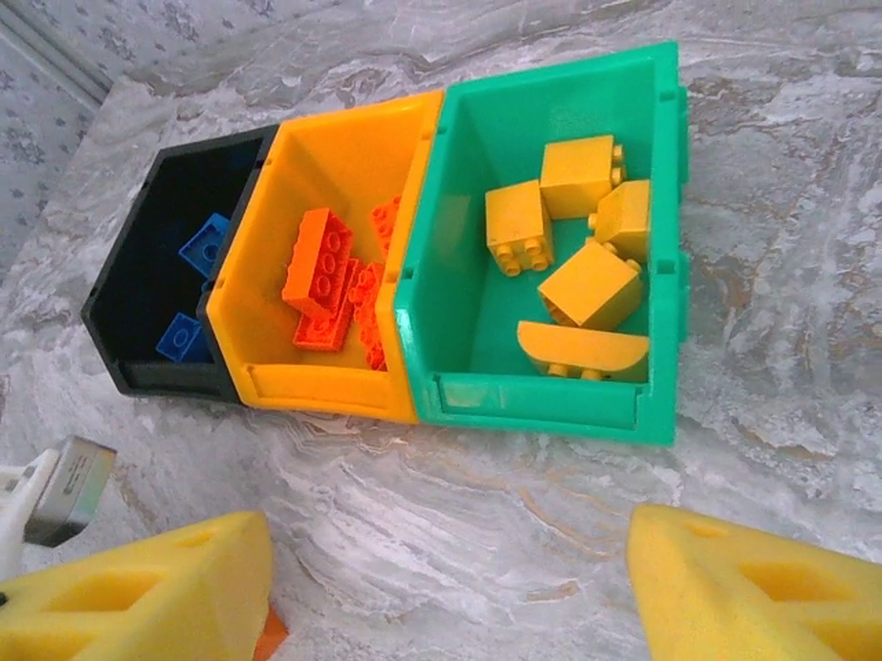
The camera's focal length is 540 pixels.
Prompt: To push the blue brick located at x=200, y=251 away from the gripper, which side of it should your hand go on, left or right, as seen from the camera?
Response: right

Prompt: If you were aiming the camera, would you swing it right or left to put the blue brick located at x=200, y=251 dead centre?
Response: left

